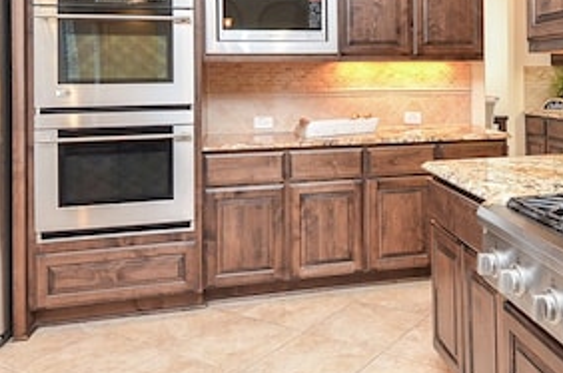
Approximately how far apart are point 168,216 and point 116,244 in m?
0.29

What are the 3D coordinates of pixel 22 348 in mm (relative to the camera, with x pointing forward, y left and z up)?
(3450, 1190, -747)

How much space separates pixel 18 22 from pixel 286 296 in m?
2.04

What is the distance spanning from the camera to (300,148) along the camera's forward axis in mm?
3653

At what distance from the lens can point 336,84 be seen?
4.25m

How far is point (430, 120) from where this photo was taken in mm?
4332

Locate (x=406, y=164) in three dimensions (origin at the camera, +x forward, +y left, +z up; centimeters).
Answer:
(372, -76, 13)

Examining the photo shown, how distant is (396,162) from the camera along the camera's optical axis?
12.2ft

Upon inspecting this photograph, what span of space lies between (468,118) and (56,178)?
8.58ft

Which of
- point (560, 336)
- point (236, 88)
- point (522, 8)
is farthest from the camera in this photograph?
point (522, 8)

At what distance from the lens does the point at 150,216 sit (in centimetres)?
360

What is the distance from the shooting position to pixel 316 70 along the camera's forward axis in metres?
4.21

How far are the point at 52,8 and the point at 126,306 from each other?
5.34 ft

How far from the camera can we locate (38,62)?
3.41 meters

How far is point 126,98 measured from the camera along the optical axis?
3471 mm

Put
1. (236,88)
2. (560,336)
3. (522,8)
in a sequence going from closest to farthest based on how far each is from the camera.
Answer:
(560,336) < (236,88) < (522,8)

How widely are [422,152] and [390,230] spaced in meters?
0.51

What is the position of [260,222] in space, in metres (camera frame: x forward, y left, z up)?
(3.71, 0.10, -0.19)

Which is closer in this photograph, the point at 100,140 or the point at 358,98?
the point at 100,140

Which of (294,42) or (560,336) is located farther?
(294,42)

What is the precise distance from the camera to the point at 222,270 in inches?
147

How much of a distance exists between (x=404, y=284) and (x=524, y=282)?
2.49m

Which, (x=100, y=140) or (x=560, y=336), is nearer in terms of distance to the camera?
(x=560, y=336)
